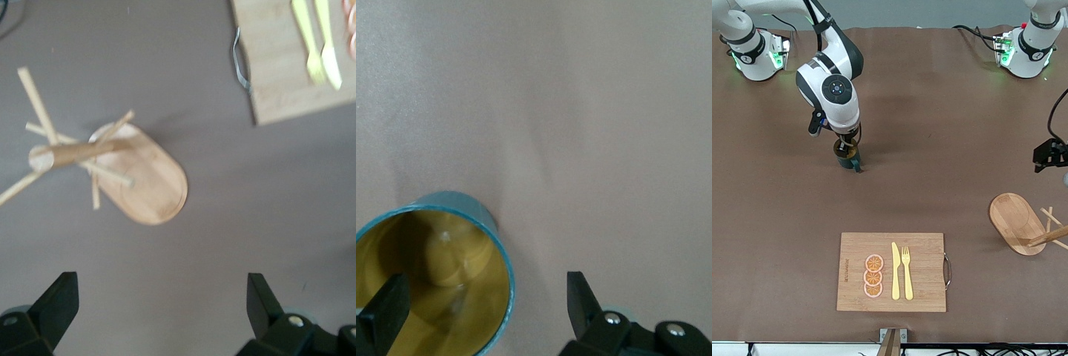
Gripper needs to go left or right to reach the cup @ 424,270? left
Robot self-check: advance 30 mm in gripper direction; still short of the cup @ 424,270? yep
